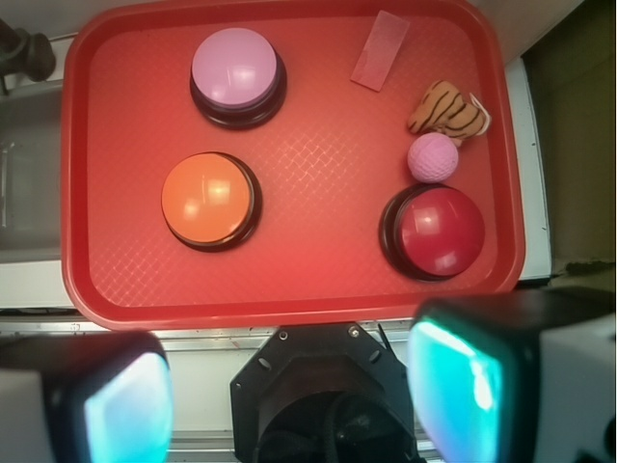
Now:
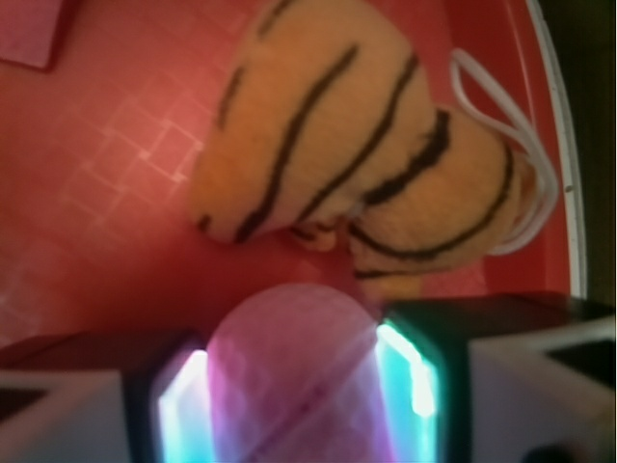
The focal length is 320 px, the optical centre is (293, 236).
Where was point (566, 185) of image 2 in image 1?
[532, 143]
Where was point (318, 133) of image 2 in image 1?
[441, 104]
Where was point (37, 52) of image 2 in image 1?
[377, 88]
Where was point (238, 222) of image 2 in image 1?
[422, 122]
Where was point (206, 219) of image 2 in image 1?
[414, 123]
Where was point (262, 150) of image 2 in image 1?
[431, 107]
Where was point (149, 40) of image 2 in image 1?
[400, 88]
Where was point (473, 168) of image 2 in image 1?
[469, 112]
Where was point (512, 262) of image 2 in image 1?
[497, 155]
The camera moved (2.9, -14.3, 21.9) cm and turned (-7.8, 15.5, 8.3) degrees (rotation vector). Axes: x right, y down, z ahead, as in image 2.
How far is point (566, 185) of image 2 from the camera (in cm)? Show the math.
Same point in image 1: (532, 143)
Lens distortion: too large to triangulate
Estimated depth ≈ 11.2 cm
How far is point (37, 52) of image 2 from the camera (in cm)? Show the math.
Same point in image 1: (377, 88)
Lens distortion: too large to triangulate
Estimated depth ≈ 5.7 cm
